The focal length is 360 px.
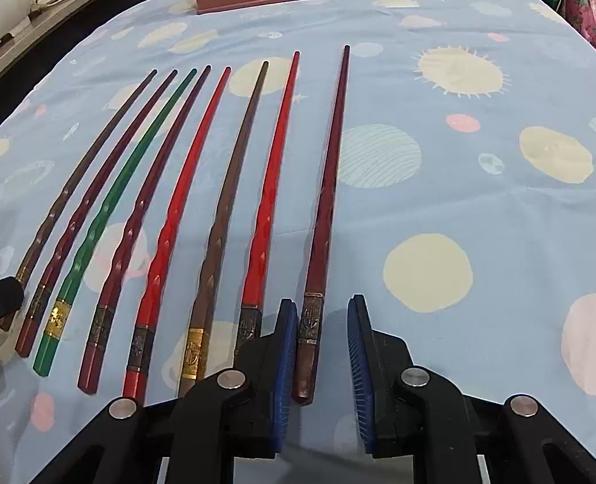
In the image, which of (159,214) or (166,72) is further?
(166,72)

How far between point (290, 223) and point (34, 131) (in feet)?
1.01

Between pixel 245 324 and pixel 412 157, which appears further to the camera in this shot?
pixel 412 157

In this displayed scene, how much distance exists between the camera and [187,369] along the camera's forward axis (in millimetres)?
126

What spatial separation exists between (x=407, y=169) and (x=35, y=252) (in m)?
0.22

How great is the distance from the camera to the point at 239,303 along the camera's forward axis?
0.463 ft

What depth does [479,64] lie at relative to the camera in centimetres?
21.2

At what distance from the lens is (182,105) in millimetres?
234

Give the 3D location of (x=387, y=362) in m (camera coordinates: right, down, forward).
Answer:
(0.022, 0.030, 0.083)

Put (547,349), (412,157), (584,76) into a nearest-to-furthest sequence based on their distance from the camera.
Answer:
(547,349), (412,157), (584,76)

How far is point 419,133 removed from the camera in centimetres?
17.9

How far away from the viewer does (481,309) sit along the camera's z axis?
122 mm

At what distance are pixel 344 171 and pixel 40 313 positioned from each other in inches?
7.04

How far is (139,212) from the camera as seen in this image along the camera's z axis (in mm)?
178

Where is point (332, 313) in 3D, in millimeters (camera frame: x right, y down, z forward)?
(13, 27, 133)

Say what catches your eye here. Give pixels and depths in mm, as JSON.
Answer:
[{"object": "tablecloth", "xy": [524, 239], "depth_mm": 133}, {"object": "dark red chopstick", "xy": [322, 216], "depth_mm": 158}]

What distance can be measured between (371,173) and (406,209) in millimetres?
27

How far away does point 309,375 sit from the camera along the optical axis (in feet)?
0.39
